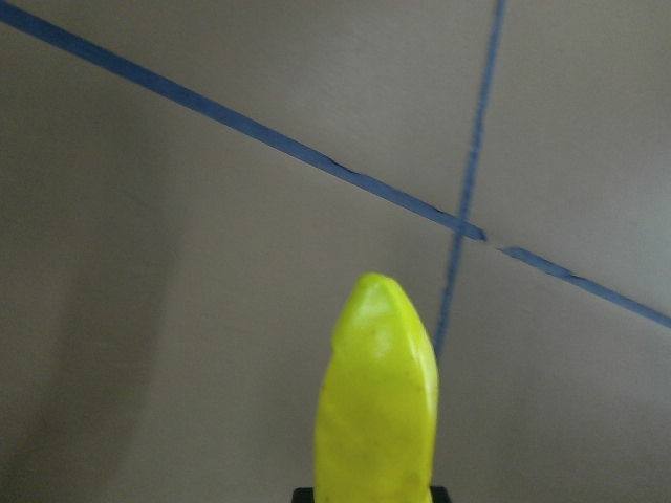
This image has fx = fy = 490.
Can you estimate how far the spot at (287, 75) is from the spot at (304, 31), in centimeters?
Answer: 3.3 cm
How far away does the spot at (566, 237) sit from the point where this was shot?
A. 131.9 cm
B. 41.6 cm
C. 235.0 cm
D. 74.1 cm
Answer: B. 41.6 cm
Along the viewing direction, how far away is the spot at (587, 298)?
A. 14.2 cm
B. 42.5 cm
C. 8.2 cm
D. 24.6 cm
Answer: B. 42.5 cm
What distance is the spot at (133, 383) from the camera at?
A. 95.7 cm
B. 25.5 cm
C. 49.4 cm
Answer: B. 25.5 cm
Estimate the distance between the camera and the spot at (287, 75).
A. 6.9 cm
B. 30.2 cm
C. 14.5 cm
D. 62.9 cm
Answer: B. 30.2 cm
